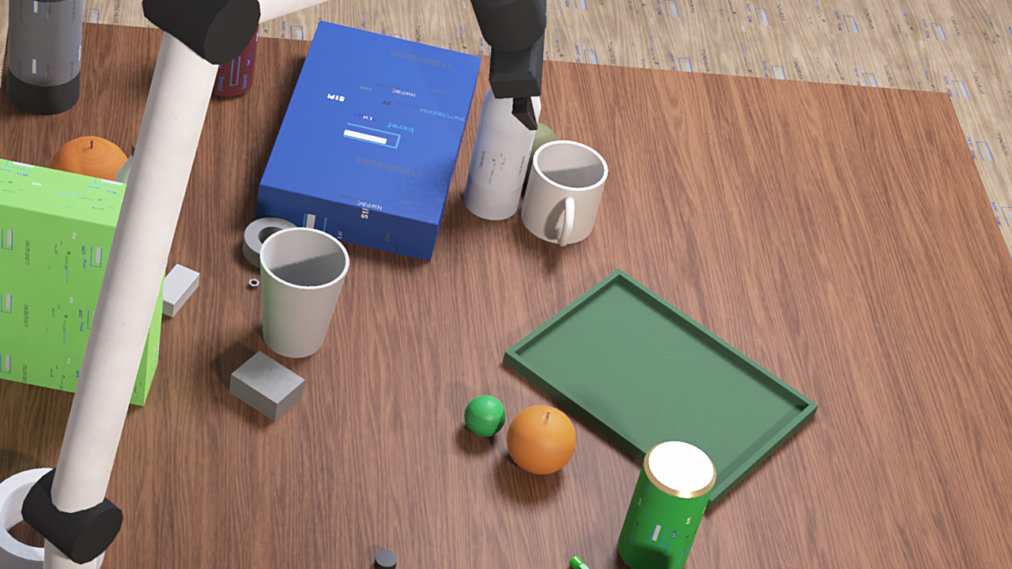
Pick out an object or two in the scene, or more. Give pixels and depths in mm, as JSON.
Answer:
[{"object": "tray", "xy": [659, 380], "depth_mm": 2128}, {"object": "mug", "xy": [564, 192], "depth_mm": 2208}]

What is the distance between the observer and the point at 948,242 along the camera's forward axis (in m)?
2.372

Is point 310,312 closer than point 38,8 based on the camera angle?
Yes

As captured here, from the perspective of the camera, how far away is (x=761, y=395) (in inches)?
84.17

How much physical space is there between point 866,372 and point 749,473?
0.700ft

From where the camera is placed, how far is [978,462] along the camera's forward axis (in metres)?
2.126

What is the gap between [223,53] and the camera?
1408 mm

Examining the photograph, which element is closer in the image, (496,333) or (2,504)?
(2,504)

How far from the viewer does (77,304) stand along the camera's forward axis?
1.907 m

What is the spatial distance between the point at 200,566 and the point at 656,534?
0.407m

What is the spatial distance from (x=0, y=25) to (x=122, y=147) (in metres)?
1.199

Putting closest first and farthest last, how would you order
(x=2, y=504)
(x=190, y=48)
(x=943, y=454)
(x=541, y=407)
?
(x=190, y=48) < (x=2, y=504) < (x=541, y=407) < (x=943, y=454)

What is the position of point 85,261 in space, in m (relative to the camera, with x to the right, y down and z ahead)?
(-0.372, -0.020, 1.870)

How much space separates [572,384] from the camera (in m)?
2.103

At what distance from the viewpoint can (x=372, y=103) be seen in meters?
2.291

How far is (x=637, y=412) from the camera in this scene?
2091 mm

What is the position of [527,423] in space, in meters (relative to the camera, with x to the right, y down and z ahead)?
(0.020, 0.130, 1.980)

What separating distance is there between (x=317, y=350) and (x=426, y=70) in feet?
1.367
